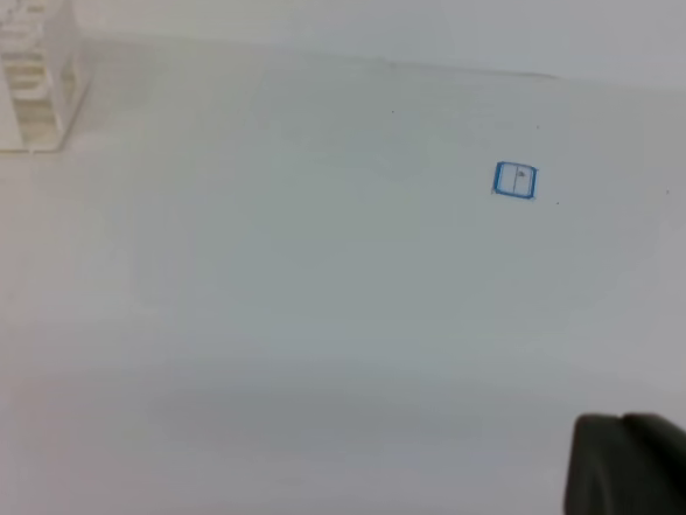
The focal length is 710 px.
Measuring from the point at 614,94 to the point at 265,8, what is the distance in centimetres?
28.6

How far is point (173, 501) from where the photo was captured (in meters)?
0.268

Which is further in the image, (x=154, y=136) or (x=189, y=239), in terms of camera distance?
(x=154, y=136)

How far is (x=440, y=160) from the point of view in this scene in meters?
0.477

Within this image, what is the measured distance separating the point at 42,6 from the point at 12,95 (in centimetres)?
5.8

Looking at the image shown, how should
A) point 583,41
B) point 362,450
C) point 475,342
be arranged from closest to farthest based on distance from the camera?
point 362,450 < point 475,342 < point 583,41

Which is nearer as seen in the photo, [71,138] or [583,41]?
[71,138]

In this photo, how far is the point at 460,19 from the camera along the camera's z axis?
22.41 inches

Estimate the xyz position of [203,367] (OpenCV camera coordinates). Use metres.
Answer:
(-0.063, 0.050, 0.319)

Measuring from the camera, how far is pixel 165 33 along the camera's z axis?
0.576m

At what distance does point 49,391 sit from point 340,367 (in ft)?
0.415

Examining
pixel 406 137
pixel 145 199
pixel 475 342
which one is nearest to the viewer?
pixel 475 342

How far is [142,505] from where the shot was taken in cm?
26.5

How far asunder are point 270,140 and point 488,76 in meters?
0.209

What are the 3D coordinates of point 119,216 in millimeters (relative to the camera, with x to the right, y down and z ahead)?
(-124, -23, 394)

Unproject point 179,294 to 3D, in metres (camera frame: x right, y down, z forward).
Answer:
(-0.082, 0.019, 0.352)

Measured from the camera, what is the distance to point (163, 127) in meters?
0.470

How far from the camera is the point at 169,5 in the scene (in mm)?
571

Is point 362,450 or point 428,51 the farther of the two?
point 428,51

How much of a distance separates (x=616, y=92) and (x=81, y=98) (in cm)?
40.8

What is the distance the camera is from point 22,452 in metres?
0.276

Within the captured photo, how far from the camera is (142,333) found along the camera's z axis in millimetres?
330

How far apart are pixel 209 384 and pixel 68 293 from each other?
90mm
